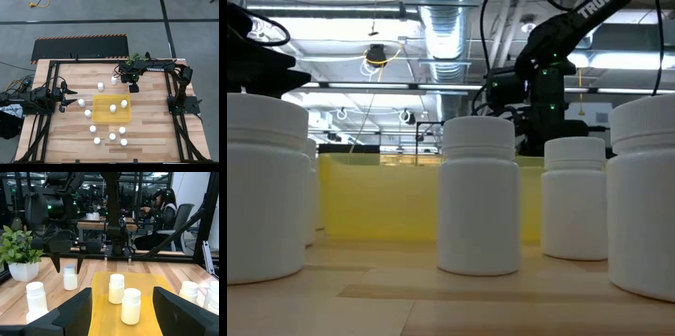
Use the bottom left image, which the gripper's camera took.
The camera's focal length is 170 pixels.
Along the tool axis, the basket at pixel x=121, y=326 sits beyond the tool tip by 19.1 cm.
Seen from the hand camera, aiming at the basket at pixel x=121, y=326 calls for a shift down.
